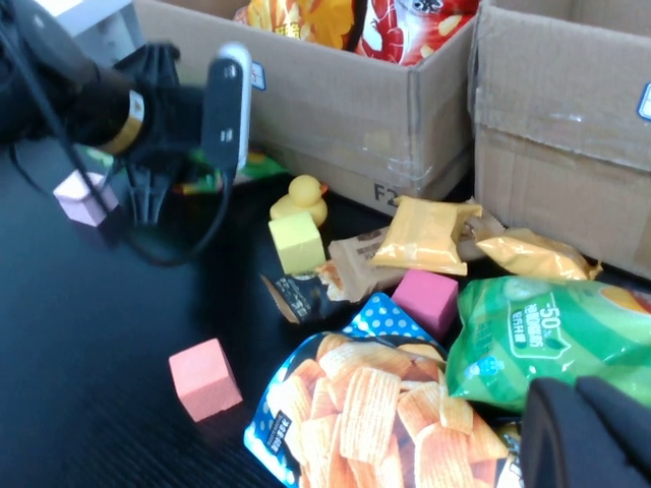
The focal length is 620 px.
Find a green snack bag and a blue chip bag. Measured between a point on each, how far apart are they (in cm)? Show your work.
Green snack bag: pixel (530, 329), depth ≈ 35.7 cm
Blue chip bag: pixel (295, 393), depth ≈ 39.2 cm
Offset across the image ≈ 14.4 cm
Depth offset = 39.2 − 35.7 = 3.5 cm
Distance = √(offset across the image² + depth offset²) = √(14.4² + 3.5²) = 14.8 cm
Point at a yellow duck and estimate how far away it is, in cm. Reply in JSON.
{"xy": [306, 192], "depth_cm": 53.6}
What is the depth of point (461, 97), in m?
0.465
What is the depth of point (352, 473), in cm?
36.3
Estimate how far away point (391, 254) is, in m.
0.470
